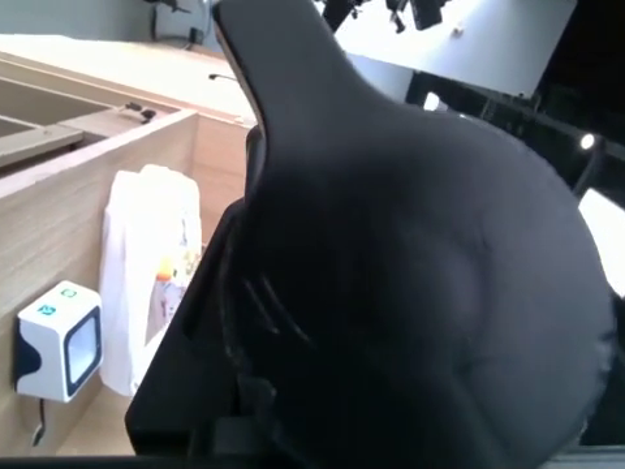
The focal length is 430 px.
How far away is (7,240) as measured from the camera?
0.397 metres

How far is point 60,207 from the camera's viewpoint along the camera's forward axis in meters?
0.482

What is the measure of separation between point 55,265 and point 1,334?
102 mm

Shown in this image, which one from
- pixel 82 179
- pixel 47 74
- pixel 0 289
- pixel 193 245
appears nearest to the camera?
pixel 0 289

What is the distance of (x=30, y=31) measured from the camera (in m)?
1.362

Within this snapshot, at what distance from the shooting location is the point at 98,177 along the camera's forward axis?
0.556 metres

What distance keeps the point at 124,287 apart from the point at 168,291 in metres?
0.131

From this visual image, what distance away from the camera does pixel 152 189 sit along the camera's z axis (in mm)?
578

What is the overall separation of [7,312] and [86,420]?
1.240 feet

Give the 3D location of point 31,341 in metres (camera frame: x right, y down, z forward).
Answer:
(-0.310, 0.119, 0.447)

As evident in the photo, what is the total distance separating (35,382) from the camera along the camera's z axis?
0.464 metres

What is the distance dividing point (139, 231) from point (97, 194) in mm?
76

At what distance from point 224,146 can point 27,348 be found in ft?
2.135

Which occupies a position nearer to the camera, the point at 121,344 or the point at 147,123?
the point at 121,344

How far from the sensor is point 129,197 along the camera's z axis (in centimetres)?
58.0

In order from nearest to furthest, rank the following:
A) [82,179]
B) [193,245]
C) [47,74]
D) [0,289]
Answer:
[0,289] → [82,179] → [193,245] → [47,74]

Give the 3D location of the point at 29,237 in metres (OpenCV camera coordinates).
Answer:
(-0.303, 0.003, 0.432)

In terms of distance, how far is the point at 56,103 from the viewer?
0.915 m

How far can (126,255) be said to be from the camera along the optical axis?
22.95 inches

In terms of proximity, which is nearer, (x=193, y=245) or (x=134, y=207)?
(x=134, y=207)

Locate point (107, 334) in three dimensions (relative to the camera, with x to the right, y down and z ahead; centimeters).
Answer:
(-30.2, 14.6, 60.4)

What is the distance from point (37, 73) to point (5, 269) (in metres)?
0.740

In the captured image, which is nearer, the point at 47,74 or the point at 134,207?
the point at 134,207
